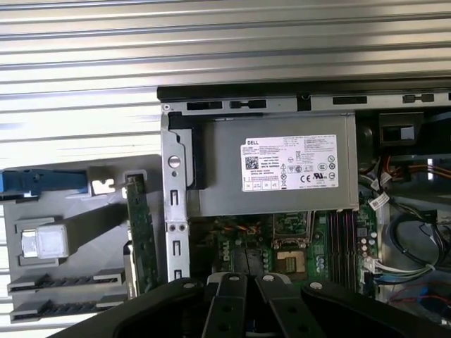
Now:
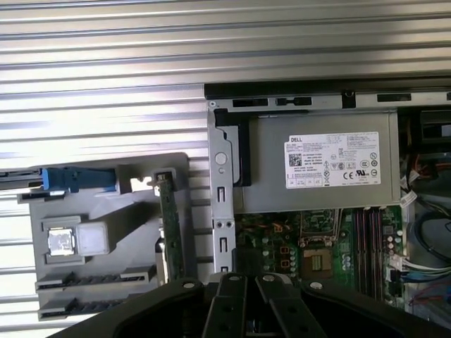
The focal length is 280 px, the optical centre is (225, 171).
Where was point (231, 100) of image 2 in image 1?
[185, 103]
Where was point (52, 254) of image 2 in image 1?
[25, 256]
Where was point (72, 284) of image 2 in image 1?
[45, 286]
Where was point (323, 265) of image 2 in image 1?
[297, 267]
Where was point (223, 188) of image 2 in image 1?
[176, 191]
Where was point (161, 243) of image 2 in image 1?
[129, 246]
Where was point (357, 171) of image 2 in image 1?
[315, 174]
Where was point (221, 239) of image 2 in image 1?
[174, 242]
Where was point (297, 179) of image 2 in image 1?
[254, 182]
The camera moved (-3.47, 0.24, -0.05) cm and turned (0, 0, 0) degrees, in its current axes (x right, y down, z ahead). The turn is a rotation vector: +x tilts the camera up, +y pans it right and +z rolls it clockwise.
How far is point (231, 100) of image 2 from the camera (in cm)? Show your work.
Match in image 1: (185, 103)
Lens distortion: small
Corrected for the turn = (185, 103) rotated by (0, 0, 0) degrees = (185, 103)
Parallax in x = 185 - 231 = -46 px
Pixels from centre = 185 - 225 = -40 px
Depth = (focal length * move right - pixels from centre * move ahead) / parallax = (280 * (-3.47) - (-40) * (-0.05)) / (-46) = (-971.6 - 2) / (-46) = -973.6 / (-46) = 21.2 cm
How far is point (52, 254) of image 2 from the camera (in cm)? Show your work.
Match in image 1: (25, 256)
Lens distortion: small
Corrected for the turn = (25, 256) rotated by (0, 0, 0) degrees = (25, 256)
Parallax in x = 25 - 52 = -27 px
Pixels from centre = 25 - 225 = -200 px
Depth = (focal length * move right - pixels from centre * move ahead) / parallax = (280 * (-3.47) - (-200) * (-0.05)) / (-27) = (-971.6 - 10) / (-27) = -981.6 / (-27) = 36.4 cm
